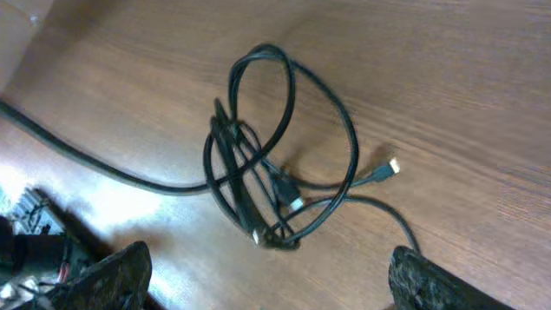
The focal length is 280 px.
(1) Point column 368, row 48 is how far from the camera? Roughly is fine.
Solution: Maybe 14 inches.
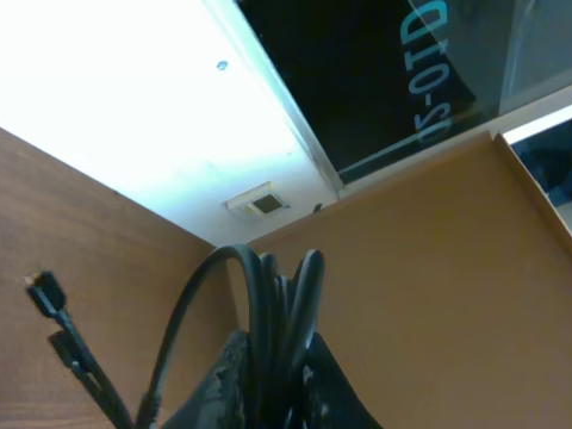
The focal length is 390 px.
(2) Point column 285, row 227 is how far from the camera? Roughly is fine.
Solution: Maybe 44 inches.
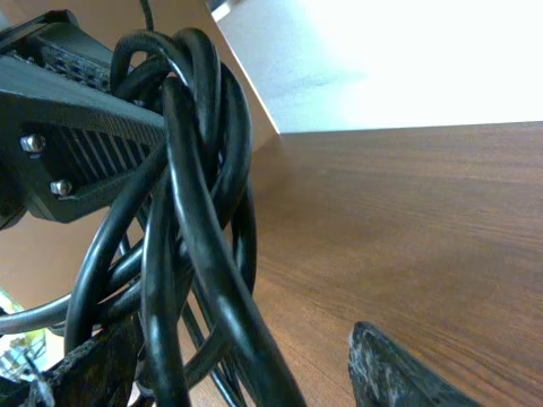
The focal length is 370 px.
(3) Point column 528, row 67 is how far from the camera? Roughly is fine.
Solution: Maybe 21 inches.
